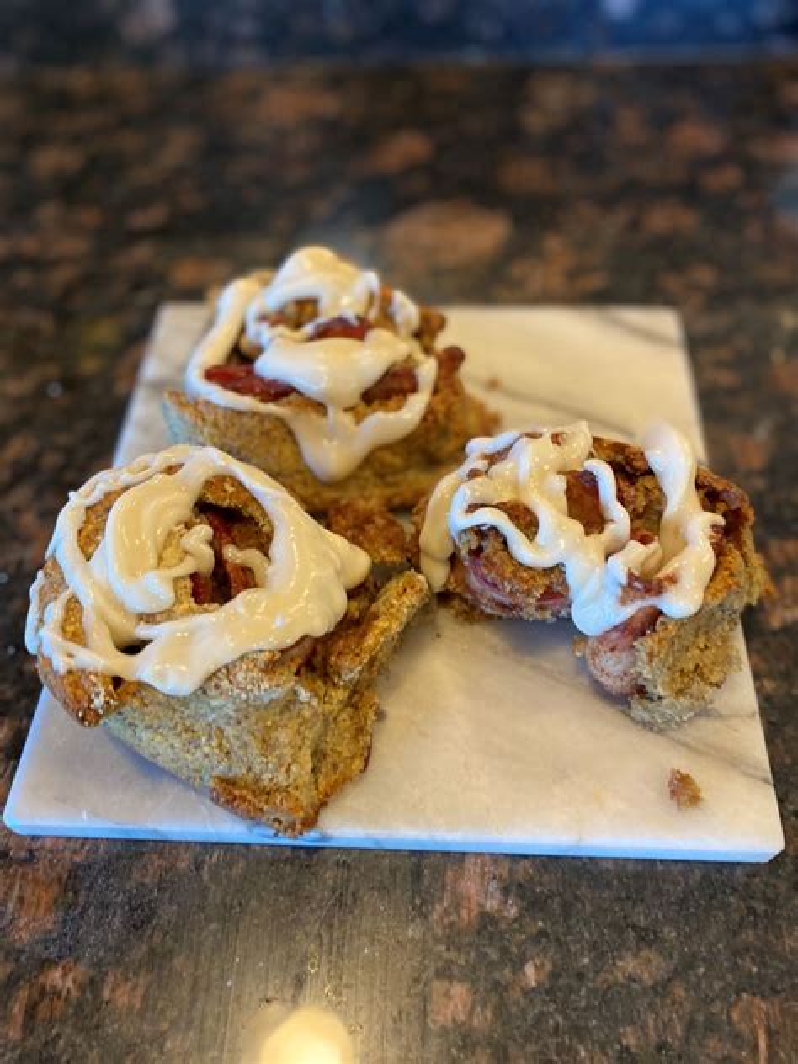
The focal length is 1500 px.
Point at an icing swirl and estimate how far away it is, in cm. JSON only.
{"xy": [160, 561], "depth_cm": 35.0}
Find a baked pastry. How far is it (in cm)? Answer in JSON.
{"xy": [218, 632], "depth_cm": 33.8}
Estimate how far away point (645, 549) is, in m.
0.353
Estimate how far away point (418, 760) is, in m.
0.364
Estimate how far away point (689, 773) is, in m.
0.362
